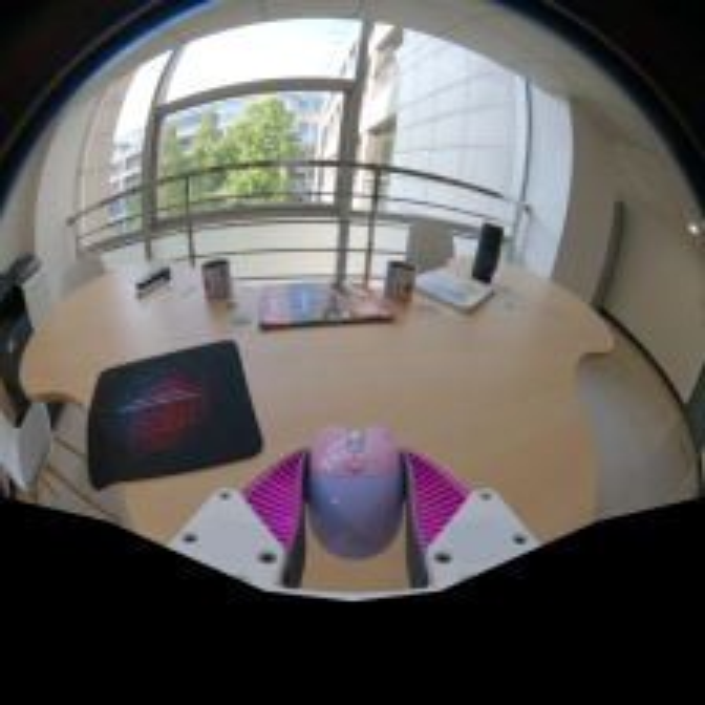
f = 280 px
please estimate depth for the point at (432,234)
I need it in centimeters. 151.0 centimeters.
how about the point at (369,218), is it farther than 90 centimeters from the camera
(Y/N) Y
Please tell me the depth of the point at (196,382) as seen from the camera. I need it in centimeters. Estimated at 36.8 centimeters.
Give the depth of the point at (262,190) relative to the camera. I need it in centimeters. Around 157.4 centimeters.
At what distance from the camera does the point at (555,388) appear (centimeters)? That's 43.3 centimeters.
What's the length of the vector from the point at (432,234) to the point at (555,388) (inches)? Looks like 52.4 inches.
